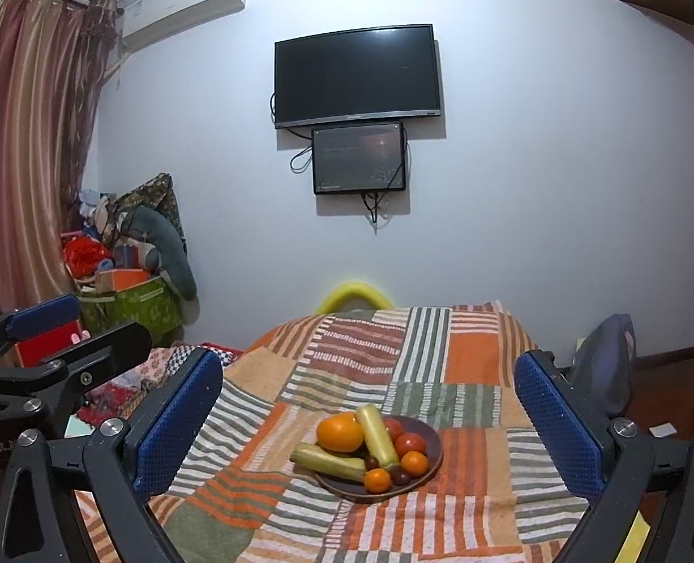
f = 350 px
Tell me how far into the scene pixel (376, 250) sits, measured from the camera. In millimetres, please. Approximately 1550 mm
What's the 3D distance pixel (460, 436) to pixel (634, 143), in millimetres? Approximately 1625 mm
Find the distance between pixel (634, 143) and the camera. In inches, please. Approximately 45.3 in
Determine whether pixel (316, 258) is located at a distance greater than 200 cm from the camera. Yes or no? No
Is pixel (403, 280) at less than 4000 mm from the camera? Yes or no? Yes
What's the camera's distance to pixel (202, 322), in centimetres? Approximately 184.5 cm
